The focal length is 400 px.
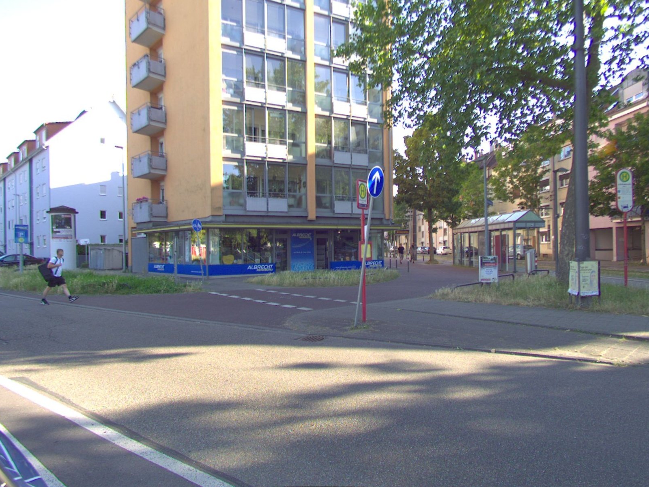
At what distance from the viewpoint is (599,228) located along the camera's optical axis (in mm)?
36317

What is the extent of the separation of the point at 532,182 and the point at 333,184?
28.0m

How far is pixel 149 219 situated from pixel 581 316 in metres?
21.6

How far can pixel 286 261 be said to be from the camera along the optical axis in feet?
86.6

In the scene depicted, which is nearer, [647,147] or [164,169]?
[164,169]

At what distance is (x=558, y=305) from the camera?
10643 millimetres

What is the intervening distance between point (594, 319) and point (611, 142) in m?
24.8

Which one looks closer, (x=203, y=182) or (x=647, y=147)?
(x=203, y=182)

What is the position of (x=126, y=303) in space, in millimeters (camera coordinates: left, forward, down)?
(6219, 12656, 1821)

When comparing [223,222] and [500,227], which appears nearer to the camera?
[223,222]

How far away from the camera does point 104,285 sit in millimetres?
15082

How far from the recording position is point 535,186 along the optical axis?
41.1 m

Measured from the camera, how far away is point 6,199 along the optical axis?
195 ft

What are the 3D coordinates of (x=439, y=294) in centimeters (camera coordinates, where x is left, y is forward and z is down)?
(-376, 1327, 161)

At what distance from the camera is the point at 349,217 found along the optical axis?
23.0 m

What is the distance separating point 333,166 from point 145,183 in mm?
12666

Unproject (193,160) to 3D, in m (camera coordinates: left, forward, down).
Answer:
(7.13, 21.88, -4.39)

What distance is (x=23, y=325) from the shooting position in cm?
884

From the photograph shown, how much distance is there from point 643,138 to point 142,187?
109ft

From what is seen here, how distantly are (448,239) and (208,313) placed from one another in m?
68.0

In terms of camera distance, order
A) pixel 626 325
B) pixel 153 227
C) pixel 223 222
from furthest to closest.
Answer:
1. pixel 153 227
2. pixel 223 222
3. pixel 626 325

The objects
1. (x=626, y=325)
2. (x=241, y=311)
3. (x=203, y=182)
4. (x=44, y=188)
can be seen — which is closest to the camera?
(x=626, y=325)

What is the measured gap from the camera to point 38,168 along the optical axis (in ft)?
149
